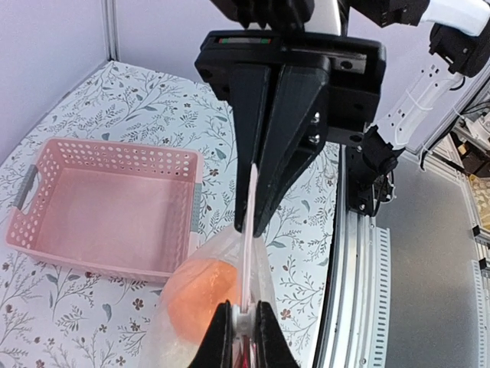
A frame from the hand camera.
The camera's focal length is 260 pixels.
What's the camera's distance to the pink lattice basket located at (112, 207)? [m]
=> 0.415
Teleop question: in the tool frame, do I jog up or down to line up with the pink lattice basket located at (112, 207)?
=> down
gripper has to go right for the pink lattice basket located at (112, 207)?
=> no
